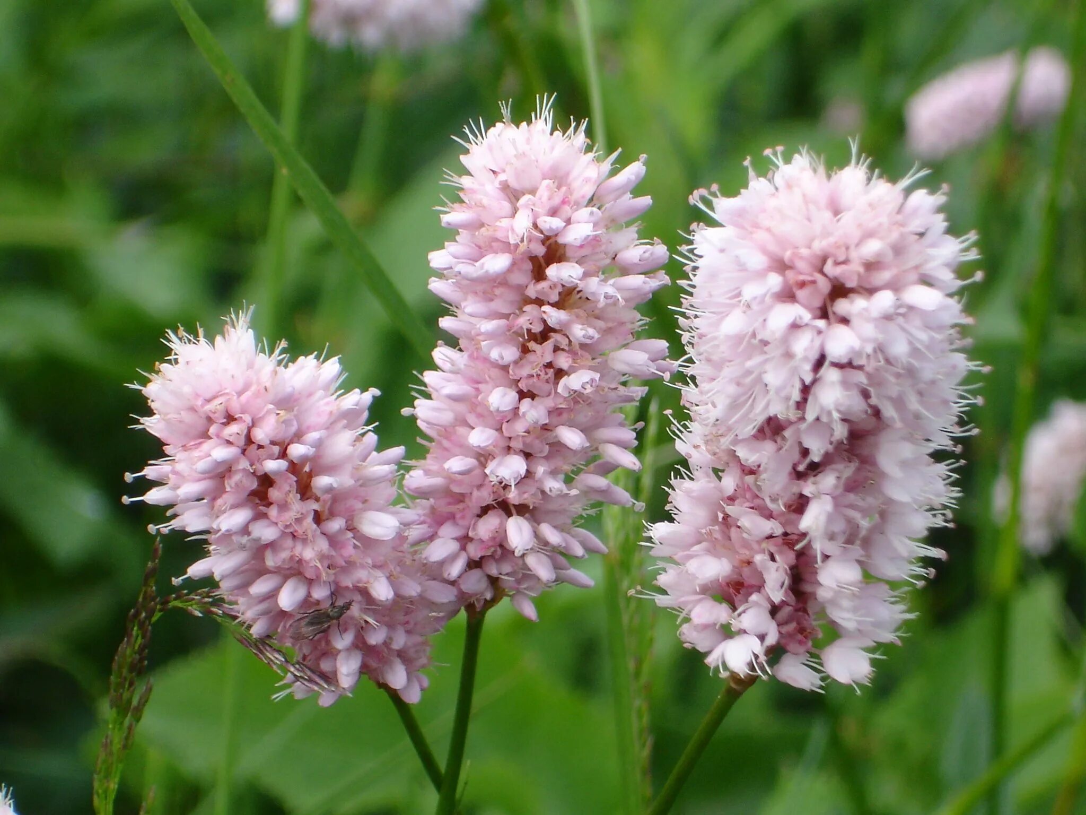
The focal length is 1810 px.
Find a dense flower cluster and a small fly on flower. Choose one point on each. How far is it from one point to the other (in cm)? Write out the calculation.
Dense flower cluster: pixel (812, 417), depth ~ 14.7 cm
Small fly on flower: pixel (317, 621), depth ~ 15.7 cm
Difference in the image plane ~ 4.5 cm
Depth difference = 15.7 - 14.7 = 1.0 cm
Straight-line distance = sqrt(difference in the image plane**2 + depth difference**2) = sqrt(4.5**2 + 1.0**2) = 4.6 cm
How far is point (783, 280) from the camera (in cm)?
15.1
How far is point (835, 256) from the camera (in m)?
0.150
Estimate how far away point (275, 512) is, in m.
0.154
